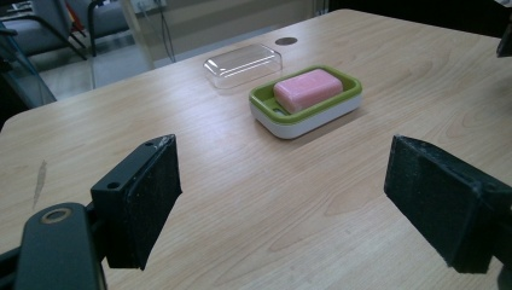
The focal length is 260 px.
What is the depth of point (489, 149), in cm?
26.5
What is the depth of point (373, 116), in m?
0.329
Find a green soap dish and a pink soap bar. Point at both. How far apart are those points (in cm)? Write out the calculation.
Green soap dish: pixel (289, 125), depth ≈ 29.9 cm
Pink soap bar: pixel (309, 87), depth ≈ 32.4 cm
Offset across the image ≈ 5.6 cm
Depth offset = 32.4 - 29.9 = 2.5 cm
Distance = √(offset across the image² + depth offset²) = √(5.6² + 2.5²) = 6.1 cm
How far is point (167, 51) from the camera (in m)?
1.517
